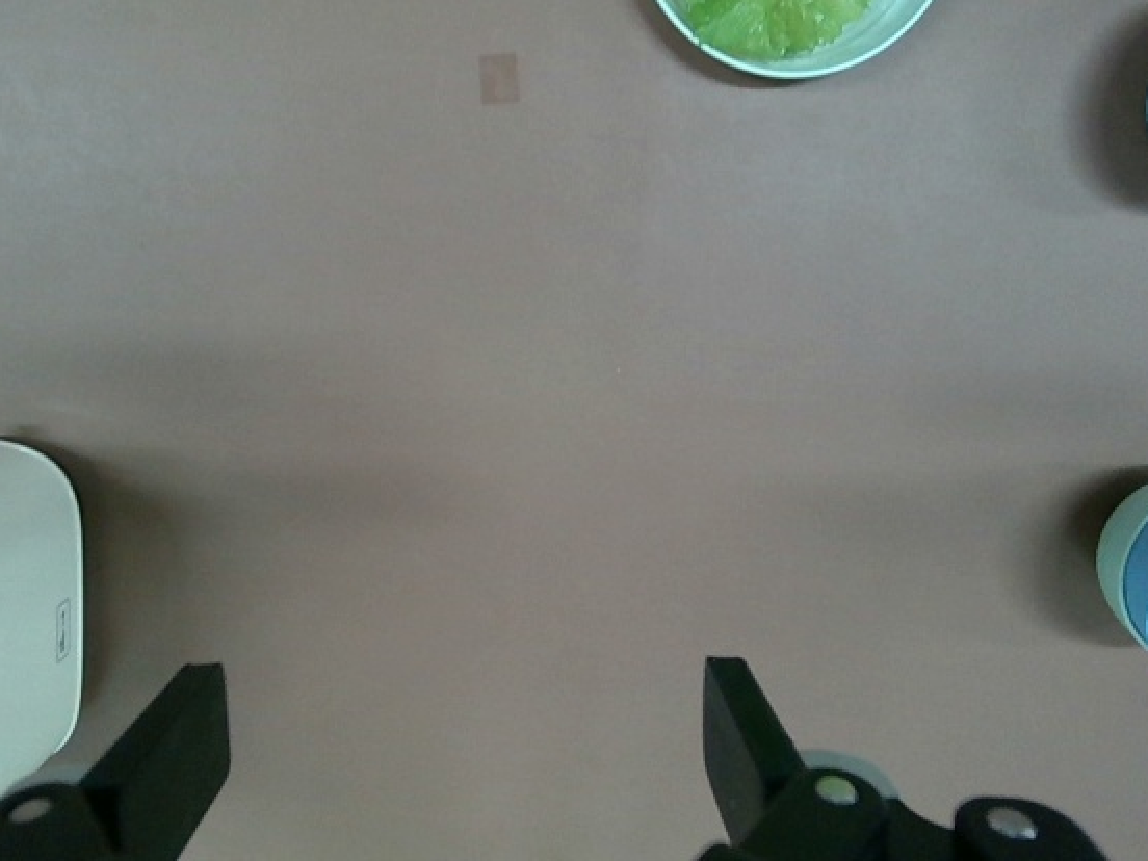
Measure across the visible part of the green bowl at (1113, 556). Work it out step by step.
Physical span ≈ 9.9 cm
Edges: (1137, 489), (1137, 643)
Apparent span = 643 - 489 = 154 px
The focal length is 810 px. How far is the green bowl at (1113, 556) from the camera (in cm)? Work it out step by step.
Depth = focal length * physical span / apparent span = 810 * 9.9 / 154 = 52.1 cm
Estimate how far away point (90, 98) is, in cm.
50.1
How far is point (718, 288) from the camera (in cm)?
52.5
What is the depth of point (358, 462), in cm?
54.4
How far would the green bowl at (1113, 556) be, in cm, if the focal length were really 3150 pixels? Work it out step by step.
Depth = focal length * physical span / apparent span = 3150 * 9.9 / 154 = 202.5 cm
